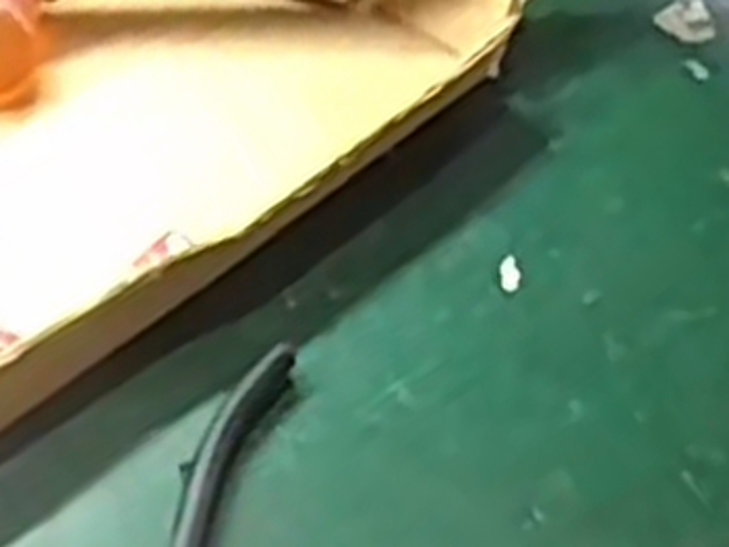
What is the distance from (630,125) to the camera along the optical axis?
0.61m

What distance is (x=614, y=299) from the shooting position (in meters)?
0.56

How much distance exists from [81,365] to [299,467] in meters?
0.07

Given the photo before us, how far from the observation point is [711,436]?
522 millimetres

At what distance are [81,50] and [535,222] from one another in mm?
180

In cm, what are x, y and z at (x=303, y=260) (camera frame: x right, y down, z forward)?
(-2.1, -0.4, 54.5)

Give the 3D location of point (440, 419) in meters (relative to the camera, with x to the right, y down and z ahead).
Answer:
(0.023, 0.046, 0.514)

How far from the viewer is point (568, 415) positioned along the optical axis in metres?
0.52

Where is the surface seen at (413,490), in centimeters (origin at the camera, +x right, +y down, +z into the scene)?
(1.4, 6.6, 49.5)

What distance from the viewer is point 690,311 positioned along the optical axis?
55.5 centimetres

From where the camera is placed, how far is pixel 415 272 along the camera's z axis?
21.80 inches

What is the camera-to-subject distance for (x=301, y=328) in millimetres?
533

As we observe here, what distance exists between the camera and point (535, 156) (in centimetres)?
59.7

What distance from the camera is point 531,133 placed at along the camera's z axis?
0.60 metres
